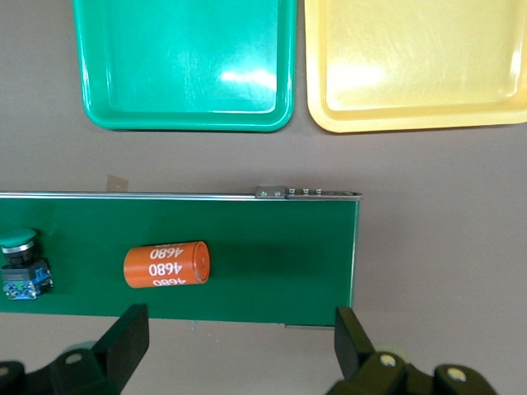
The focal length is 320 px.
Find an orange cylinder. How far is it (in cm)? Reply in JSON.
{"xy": [182, 263], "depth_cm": 32.8}
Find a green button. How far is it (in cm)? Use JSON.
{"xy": [13, 239], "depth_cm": 35.5}
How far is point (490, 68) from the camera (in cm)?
35.9
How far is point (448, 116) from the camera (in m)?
0.352
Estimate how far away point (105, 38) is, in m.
0.384
